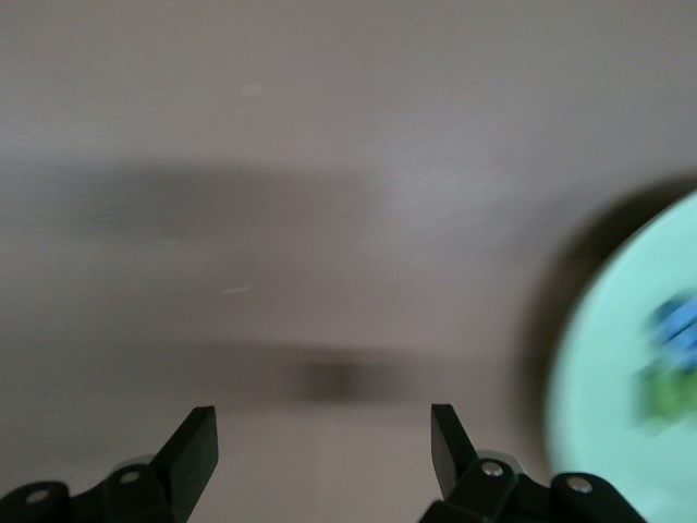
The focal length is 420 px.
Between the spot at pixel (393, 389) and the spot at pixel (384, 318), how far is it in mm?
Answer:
about 36mm
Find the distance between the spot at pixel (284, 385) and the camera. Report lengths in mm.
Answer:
about 199mm
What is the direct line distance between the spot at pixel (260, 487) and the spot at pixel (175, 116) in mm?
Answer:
about 178mm
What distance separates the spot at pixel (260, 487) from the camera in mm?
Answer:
about 206mm
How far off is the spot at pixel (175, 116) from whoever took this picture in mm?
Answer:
about 178mm
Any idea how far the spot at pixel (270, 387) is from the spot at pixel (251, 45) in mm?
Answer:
about 152mm
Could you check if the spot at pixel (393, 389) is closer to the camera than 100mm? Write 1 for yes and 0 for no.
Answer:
0
